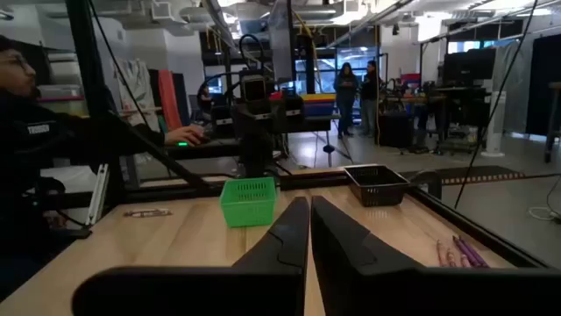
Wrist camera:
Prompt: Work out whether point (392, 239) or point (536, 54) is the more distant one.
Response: point (536, 54)

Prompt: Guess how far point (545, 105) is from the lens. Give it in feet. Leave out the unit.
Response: 13.4

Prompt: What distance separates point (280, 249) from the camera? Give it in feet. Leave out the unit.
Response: 0.2

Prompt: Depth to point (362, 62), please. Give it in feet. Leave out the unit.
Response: 16.9

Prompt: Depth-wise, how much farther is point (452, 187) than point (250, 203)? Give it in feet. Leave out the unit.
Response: 7.8

